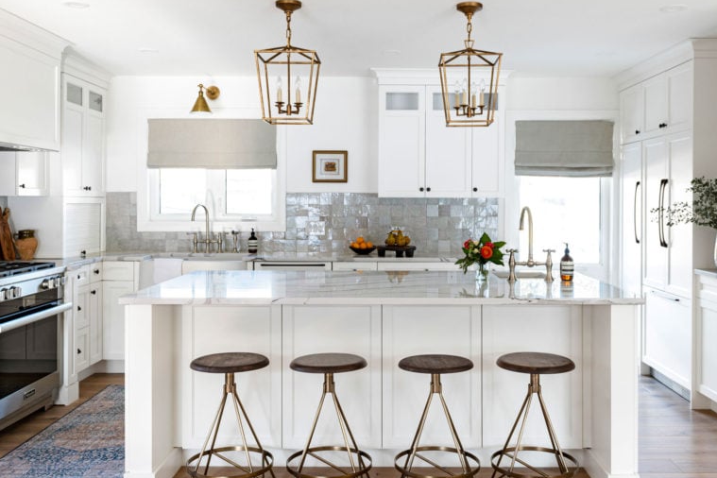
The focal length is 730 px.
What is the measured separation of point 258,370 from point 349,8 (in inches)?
86.2

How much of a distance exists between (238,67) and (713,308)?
4.02 metres

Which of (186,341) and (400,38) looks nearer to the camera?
(186,341)

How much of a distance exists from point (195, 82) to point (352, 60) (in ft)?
5.27

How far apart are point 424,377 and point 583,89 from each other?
3.93 meters

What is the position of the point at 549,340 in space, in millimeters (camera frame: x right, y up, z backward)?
(971, -518, -3746)

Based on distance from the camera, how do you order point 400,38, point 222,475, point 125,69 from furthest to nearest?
point 125,69 > point 400,38 > point 222,475

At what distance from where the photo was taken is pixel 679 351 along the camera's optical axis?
5312 mm

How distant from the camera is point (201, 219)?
672 cm

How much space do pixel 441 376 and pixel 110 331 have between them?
334 cm

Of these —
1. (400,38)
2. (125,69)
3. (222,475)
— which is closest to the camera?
(222,475)

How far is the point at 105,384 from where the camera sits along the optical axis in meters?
5.68

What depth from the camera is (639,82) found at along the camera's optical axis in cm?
607

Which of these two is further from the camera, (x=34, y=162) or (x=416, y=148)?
(x=416, y=148)

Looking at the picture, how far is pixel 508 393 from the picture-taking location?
3.74m

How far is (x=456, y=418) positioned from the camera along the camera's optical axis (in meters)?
3.74

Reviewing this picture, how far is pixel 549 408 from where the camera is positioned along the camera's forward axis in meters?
3.74

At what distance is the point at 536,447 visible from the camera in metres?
3.65

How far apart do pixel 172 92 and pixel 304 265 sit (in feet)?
6.65

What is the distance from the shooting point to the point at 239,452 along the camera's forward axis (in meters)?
3.77

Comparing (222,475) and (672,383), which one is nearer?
(222,475)

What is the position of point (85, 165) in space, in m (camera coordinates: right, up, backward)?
(-2.28, 0.61, -6.09)

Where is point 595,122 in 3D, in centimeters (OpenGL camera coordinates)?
(213, 105, -662)
